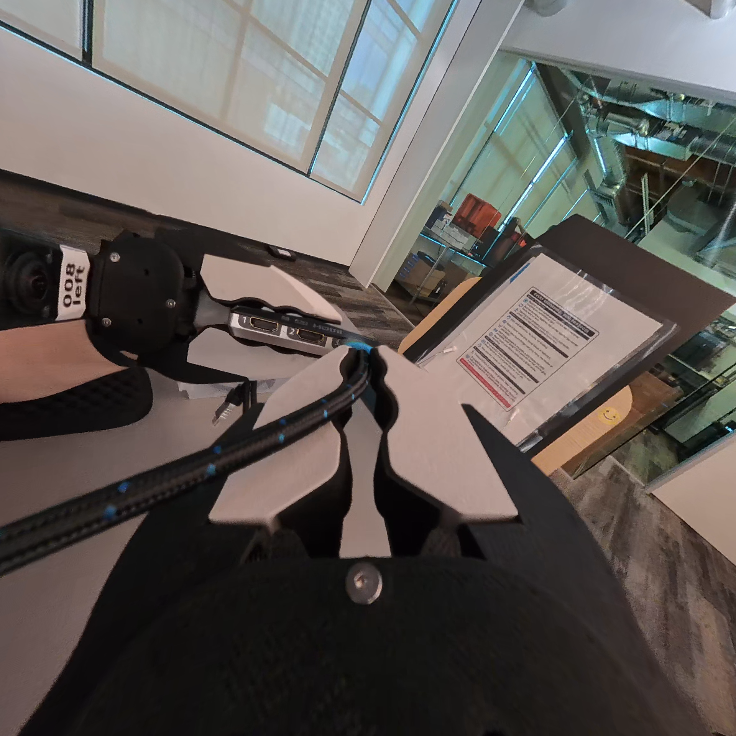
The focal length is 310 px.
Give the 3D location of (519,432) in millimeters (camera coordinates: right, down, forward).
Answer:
(239, 103, 489)

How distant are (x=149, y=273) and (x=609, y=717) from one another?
0.798 feet

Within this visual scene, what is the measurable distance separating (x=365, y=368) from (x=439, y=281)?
4.236 m

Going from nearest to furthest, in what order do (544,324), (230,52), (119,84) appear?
1. (544,324)
2. (119,84)
3. (230,52)

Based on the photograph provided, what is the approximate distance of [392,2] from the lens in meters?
2.400

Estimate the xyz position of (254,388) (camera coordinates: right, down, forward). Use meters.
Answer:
(-0.105, 0.019, 0.285)

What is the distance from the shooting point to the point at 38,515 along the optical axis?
0.159 feet

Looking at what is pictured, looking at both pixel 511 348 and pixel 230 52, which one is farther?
pixel 230 52

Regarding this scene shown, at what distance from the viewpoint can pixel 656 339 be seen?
42.4cm

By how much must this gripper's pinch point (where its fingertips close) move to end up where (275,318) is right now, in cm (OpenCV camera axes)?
(-5.5, -2.3, 4.4)

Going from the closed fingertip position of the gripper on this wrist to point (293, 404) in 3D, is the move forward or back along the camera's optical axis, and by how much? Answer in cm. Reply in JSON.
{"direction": "back", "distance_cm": 5.0}

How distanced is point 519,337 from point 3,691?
0.659 meters

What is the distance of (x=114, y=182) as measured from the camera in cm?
215.8

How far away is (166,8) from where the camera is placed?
1.833 m

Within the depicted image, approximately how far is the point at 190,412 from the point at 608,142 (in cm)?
564.8

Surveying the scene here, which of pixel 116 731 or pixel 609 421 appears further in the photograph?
pixel 609 421

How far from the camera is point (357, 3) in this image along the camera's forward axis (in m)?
2.296

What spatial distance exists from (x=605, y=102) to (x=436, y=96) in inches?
74.07

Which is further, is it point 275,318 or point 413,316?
point 413,316

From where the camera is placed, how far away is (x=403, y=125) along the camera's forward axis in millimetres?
3036

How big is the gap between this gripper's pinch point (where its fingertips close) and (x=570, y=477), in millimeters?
3035

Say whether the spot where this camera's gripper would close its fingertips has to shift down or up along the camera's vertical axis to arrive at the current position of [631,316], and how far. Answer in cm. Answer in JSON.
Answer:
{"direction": "up", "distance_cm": 6.8}

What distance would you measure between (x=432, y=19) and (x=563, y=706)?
157.92 inches

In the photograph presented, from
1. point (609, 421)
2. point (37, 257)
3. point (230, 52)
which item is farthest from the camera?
point (230, 52)

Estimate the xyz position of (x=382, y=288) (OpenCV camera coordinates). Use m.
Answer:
(0.185, -1.026, 3.984)

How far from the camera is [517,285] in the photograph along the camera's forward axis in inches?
21.24

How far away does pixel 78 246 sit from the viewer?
1742 millimetres
